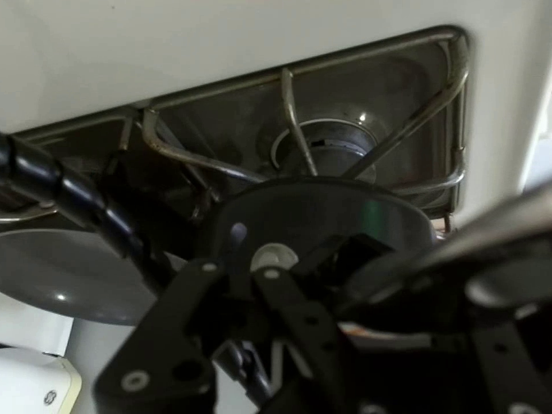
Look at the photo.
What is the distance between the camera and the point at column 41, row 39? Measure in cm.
Approximately 24.3cm.
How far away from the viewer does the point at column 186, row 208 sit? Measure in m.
I'd say 0.389m.
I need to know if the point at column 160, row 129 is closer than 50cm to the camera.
Yes.
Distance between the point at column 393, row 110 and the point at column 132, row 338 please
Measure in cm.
Approximately 25.4cm.
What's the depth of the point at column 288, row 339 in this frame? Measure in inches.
3.8in from the camera.
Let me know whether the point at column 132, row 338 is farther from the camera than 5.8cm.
Yes.
